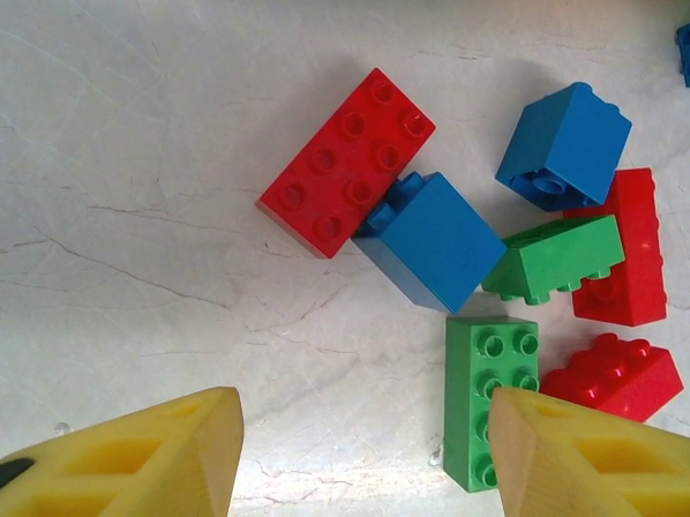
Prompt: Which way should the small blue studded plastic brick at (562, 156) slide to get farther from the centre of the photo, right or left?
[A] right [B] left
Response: A

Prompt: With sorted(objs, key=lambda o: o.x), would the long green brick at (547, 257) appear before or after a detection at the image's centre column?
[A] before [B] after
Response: B

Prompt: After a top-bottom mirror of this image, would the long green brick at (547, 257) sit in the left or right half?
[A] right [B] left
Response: A

